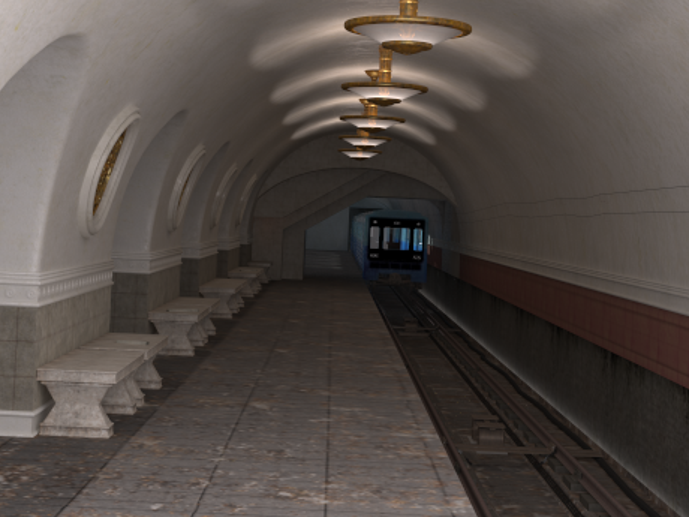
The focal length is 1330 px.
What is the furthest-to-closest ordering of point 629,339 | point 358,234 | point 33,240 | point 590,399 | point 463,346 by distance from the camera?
point 358,234, point 463,346, point 590,399, point 629,339, point 33,240

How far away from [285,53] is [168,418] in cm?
616

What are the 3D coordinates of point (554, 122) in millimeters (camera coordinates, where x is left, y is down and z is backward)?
(-2610, -1693, -16475)

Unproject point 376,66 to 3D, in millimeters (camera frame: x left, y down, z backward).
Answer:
(-477, -2840, -19570)

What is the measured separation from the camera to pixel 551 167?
18.6m

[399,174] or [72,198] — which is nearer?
[72,198]

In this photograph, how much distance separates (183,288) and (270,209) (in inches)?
534

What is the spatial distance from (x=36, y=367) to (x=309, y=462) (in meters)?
2.23

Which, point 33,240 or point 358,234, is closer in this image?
point 33,240

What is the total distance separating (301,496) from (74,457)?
6.07 ft

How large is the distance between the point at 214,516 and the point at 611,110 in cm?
737

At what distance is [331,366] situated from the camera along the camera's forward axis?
51.5 ft

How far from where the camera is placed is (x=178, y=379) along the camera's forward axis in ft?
45.2

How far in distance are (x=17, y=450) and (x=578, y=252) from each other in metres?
10.5

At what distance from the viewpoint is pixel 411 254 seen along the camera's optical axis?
45037 mm

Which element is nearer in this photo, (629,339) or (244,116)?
(629,339)

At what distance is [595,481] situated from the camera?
44.7ft

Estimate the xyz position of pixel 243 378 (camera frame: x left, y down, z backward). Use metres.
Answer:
(1.07, 1.27, -14.15)

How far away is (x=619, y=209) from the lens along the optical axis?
15278 mm

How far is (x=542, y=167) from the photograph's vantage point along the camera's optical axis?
63.3 ft

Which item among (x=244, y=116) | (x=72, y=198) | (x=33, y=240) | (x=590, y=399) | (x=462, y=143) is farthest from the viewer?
(x=462, y=143)

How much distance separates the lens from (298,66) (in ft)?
58.4

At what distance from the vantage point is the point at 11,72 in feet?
24.8
